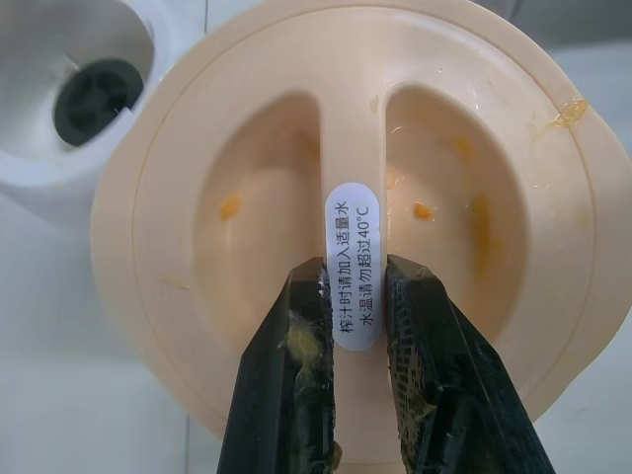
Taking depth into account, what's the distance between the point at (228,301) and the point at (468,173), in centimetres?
7.6 centimetres
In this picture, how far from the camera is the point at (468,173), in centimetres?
10.7 centimetres
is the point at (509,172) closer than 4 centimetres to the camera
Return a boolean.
false
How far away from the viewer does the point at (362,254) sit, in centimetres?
9.3 centimetres
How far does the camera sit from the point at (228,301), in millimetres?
110 millimetres
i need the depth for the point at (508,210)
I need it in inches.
4.0 inches
